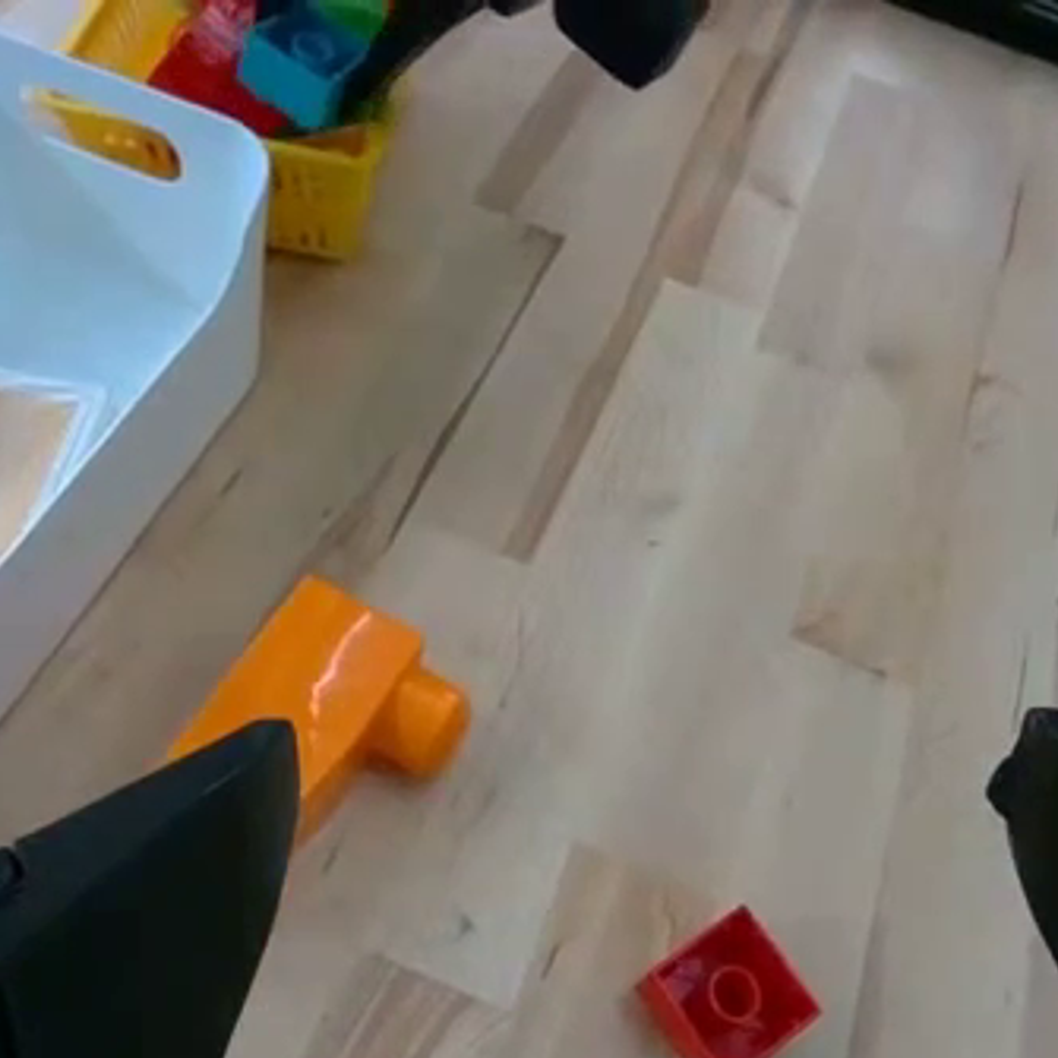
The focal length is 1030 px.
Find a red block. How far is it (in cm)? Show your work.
Position in the image: (731, 1005)
Endpoints: (674, 1041), (784, 961)
Size in the image = sqrt((784 - 674)**2 + (1041 - 961)**2) = 136 px
Actual size ~ 3.4 cm
Depth = focal length * actual size / size in the image = 1030 * 3.4 / 136 = 25.8 cm
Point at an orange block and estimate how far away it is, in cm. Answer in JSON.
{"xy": [333, 677], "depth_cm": 26.7}
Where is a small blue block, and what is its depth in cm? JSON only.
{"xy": [304, 52], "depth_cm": 33.3}
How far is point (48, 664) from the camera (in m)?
0.289
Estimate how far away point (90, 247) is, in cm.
35.0
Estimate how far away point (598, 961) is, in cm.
27.1
